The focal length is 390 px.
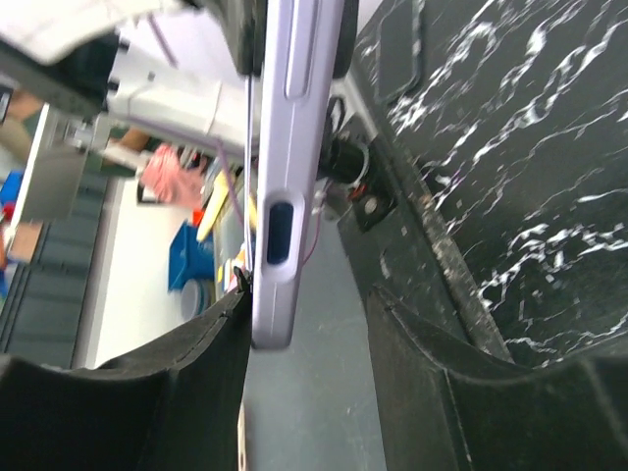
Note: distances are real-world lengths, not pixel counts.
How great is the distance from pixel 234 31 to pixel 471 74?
43.6 cm

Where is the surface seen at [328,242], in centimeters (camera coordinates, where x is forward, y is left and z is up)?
(60.0, -2.1, -0.5)

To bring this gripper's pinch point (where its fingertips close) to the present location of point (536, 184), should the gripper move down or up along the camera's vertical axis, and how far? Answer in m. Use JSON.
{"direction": "up", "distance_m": 0.069}

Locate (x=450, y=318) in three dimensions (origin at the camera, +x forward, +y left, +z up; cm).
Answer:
(39.4, -14.0, -8.1)

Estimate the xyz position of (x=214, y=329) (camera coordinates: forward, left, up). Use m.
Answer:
(0.096, 0.025, -0.022)

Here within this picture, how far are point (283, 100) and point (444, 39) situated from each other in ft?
1.655

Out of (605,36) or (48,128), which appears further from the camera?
(48,128)

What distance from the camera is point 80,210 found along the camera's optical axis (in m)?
2.413

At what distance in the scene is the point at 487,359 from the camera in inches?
3.02

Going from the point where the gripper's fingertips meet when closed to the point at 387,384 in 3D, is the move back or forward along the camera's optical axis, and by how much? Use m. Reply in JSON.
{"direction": "back", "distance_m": 0.047}

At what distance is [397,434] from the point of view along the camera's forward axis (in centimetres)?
9.1

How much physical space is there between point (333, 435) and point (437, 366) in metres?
0.482

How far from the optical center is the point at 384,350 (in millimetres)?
107

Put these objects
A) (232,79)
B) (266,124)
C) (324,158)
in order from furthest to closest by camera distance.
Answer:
(232,79) → (324,158) → (266,124)

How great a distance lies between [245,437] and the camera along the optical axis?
67.7cm

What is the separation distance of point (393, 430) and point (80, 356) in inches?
92.42

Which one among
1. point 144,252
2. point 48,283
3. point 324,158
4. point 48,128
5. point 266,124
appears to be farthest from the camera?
point 144,252

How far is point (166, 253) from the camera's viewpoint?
2.655 m

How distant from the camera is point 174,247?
8.490 feet

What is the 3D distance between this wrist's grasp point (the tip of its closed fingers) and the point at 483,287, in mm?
274

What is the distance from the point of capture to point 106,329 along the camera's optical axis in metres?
2.154

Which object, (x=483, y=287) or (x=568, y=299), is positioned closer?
(x=568, y=299)

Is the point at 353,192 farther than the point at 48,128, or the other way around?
the point at 48,128

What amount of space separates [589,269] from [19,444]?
35.7 cm

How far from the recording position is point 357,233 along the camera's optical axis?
54.7cm

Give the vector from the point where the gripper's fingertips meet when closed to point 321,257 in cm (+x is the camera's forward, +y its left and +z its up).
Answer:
(45.8, -1.2, -0.9)

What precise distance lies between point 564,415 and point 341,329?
0.501 metres
